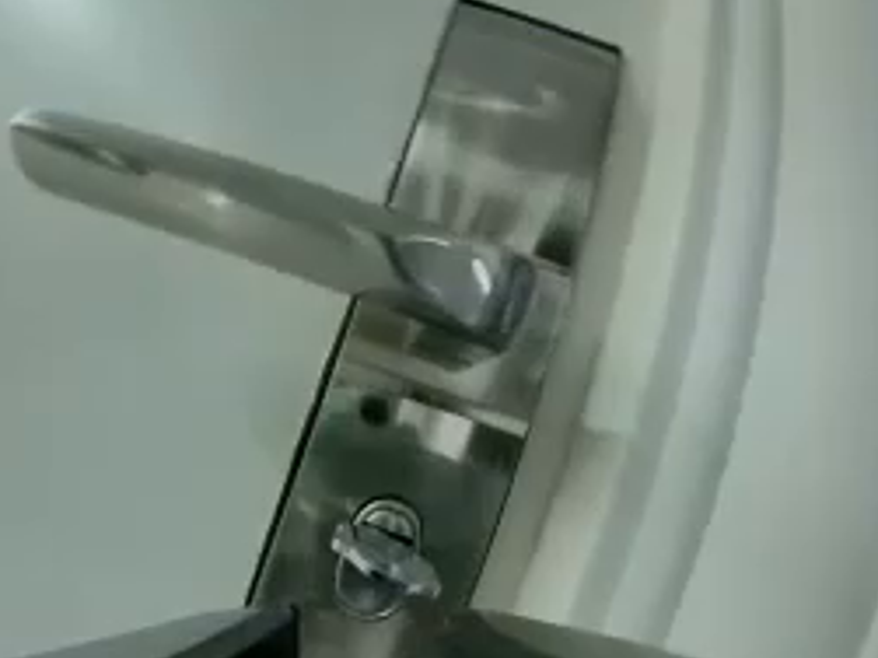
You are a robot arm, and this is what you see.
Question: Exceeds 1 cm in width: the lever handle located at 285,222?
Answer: yes

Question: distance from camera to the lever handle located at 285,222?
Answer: 112 mm

